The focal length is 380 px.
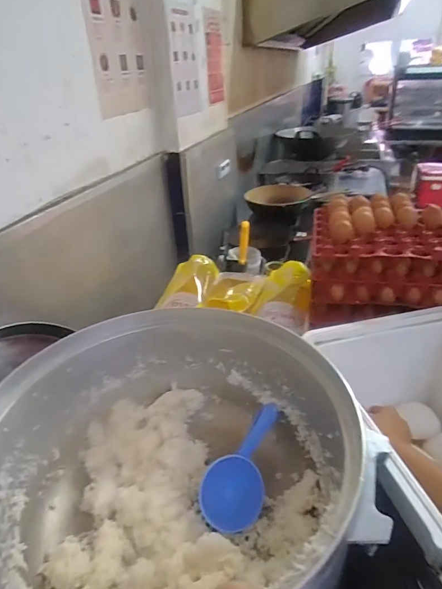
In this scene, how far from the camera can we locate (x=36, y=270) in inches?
28.98

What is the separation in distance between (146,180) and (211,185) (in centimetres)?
32.5

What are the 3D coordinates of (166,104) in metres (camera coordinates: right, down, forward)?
(-0.169, -0.584, 1.187)

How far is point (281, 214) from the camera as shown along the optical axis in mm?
1800

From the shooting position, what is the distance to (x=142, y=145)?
1.130 m

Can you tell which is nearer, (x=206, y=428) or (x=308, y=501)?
(x=308, y=501)

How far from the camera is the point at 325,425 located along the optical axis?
21.33 inches

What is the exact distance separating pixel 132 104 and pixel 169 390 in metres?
0.808

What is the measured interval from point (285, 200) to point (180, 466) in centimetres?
142.9

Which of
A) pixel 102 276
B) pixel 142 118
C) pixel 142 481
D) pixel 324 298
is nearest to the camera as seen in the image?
pixel 142 481

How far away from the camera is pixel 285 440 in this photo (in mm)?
654

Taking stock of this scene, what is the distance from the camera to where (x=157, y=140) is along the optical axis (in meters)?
1.229

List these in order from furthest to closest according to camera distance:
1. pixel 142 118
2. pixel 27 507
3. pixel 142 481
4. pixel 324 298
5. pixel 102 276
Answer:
pixel 142 118 > pixel 102 276 > pixel 324 298 > pixel 142 481 > pixel 27 507

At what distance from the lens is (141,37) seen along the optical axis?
107.2 cm

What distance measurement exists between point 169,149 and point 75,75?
436mm

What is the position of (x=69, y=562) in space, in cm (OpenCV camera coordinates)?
(-19.1, 33.8, 47.5)

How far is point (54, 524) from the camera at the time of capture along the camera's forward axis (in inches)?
21.95

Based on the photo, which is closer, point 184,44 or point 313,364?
point 313,364

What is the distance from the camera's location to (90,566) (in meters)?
0.490

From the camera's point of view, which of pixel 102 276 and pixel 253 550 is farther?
pixel 102 276

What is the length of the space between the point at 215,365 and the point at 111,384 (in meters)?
0.184

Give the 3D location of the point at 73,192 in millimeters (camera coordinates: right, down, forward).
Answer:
(-340, -234, 880)

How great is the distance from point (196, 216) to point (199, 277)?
0.352m
